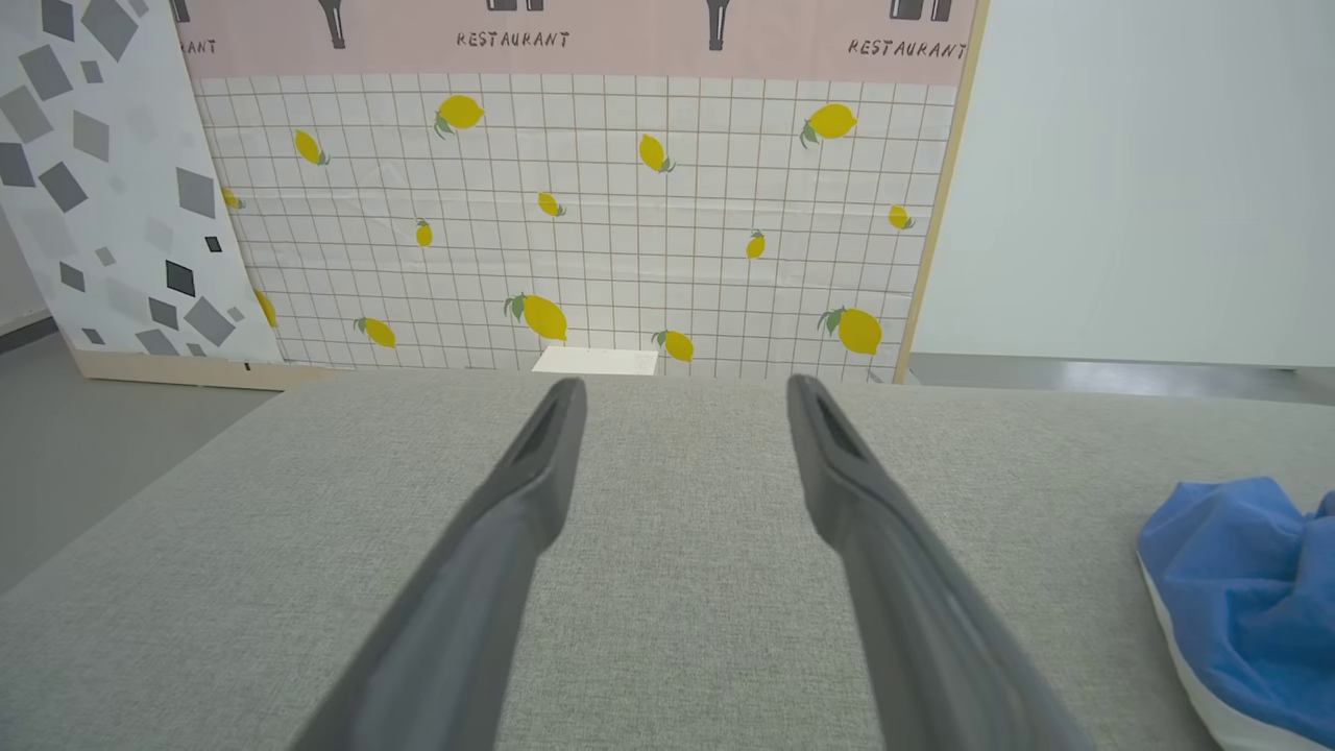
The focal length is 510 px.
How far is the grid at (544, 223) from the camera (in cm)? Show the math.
Actual span ≈ 125.7 cm
Edge pixels: (232, 215), (926, 233)
Span in the image = √((926 - 232)² + (233 - 215)²) = 694 px
Depth = focal length · actual span / span in the image = 510 · 125.7 / 694 = 92.4 cm
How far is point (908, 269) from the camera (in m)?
0.887
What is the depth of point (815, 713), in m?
0.197
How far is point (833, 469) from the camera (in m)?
0.082
